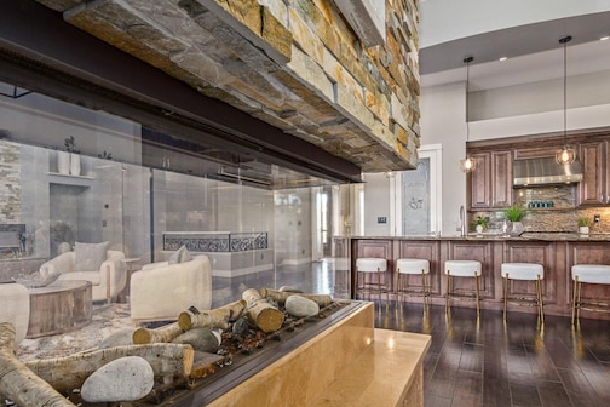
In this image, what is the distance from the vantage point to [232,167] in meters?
1.13

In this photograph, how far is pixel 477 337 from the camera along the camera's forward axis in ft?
12.3

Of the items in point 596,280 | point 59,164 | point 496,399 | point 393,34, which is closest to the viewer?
point 59,164

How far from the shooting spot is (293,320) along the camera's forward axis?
1298 millimetres

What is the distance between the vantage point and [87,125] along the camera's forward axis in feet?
2.17

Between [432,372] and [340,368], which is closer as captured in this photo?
[340,368]

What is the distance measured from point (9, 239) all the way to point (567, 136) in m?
7.79

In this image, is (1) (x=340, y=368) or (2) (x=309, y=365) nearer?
(2) (x=309, y=365)

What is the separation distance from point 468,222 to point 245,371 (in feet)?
22.7

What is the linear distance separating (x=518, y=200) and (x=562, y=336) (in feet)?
12.3

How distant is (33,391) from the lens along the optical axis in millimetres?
531

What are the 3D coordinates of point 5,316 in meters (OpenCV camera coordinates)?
(-0.49, 0.19, 0.55)

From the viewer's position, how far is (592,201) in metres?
6.33

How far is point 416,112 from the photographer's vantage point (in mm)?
2252

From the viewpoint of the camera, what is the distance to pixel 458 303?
5195 mm

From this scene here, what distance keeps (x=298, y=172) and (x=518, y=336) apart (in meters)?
3.54

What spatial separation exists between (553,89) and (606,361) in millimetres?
5442

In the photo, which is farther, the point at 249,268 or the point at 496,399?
the point at 496,399

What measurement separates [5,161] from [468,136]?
23.8 feet

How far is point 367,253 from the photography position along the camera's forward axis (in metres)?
5.69

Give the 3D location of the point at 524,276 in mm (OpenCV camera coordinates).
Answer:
(2645, 894, 4421)

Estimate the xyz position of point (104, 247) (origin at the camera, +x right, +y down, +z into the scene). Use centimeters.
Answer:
(-40, 9, 69)

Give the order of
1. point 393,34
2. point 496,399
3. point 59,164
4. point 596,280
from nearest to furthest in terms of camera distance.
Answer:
point 59,164
point 393,34
point 496,399
point 596,280
